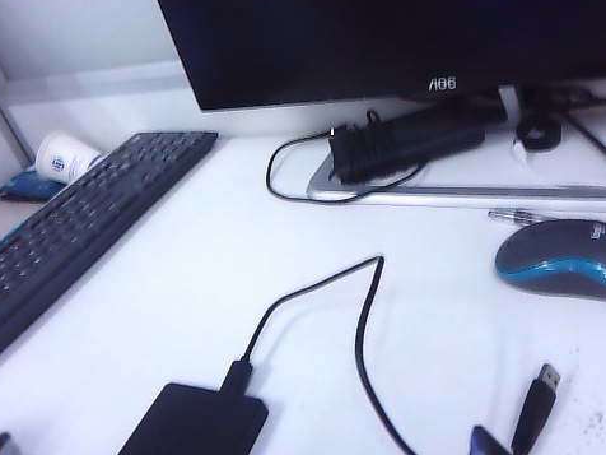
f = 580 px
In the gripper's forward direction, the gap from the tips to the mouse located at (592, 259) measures 0.236 meters.
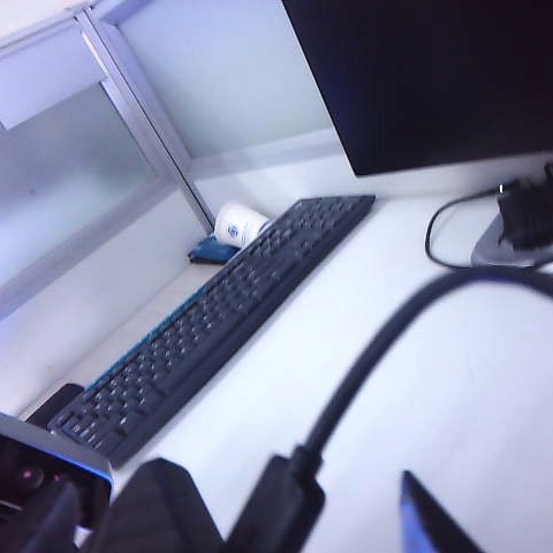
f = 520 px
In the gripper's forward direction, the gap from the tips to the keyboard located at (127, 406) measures 0.296 meters.
